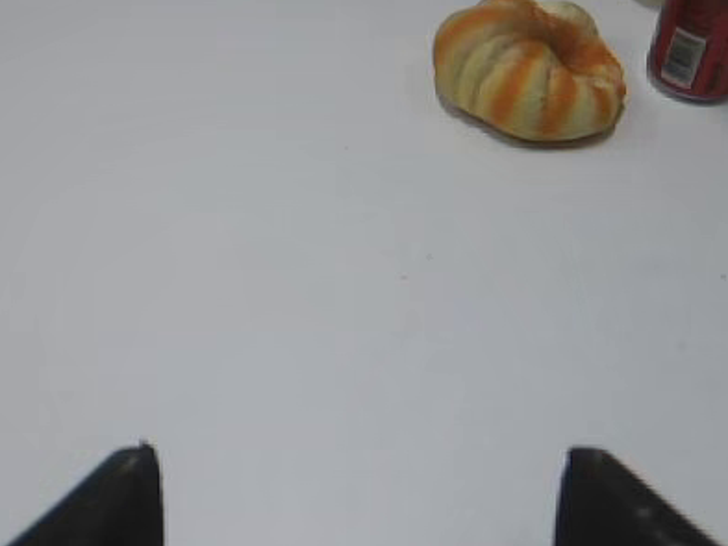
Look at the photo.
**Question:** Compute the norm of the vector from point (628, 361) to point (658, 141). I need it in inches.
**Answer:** 6 inches

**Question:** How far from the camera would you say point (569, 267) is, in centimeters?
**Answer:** 44 centimeters

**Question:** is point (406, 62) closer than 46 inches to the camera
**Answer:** Yes

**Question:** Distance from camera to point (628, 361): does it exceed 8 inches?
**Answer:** Yes

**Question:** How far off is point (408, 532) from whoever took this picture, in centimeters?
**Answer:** 35 centimeters

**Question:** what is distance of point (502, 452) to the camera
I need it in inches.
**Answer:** 15 inches

